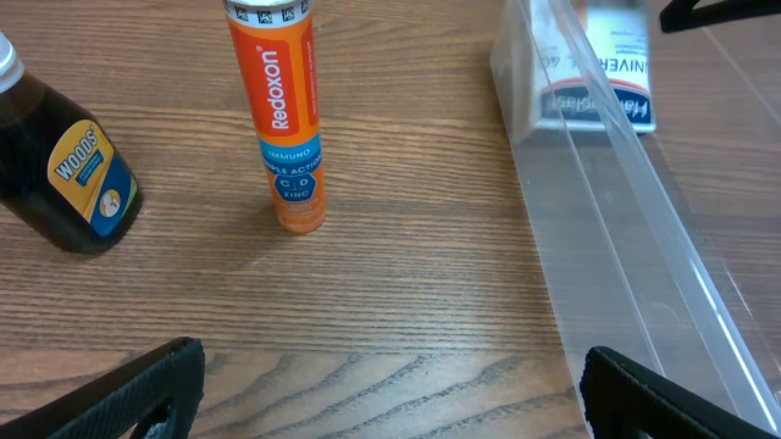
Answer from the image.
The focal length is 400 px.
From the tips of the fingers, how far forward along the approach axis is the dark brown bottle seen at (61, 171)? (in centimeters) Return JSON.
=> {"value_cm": 8.6}
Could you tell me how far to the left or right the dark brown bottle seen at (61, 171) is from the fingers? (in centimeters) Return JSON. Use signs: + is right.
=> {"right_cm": -13.8}
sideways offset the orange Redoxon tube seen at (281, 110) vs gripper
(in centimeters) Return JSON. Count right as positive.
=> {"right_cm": -4.1}
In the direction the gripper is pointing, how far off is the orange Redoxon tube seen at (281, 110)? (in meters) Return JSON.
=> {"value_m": 0.081}
